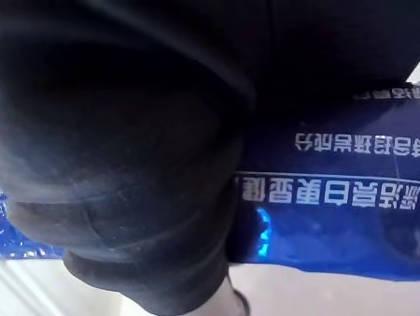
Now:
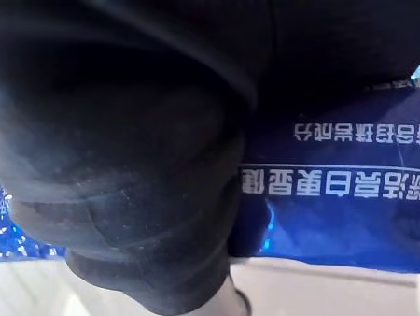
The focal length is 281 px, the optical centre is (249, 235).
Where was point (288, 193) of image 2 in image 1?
moved
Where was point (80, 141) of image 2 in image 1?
on the gripper
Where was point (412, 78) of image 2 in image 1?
on the gripper
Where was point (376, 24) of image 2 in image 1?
on the gripper
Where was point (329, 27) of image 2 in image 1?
on the gripper
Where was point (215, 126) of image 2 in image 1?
on the gripper
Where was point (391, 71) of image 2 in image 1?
on the gripper
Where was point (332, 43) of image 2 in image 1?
on the gripper
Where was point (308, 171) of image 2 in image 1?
moved
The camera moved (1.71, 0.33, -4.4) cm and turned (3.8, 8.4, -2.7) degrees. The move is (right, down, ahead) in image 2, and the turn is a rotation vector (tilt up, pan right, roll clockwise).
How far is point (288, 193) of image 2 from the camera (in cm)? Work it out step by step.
Match in image 1: it moved, so can't triangulate
Depth by eye ≈ 9.3 cm
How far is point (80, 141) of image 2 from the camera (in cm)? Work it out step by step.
Match in image 1: it moves with the camera, so can't triangulate
Depth by eye ≈ 4.7 cm
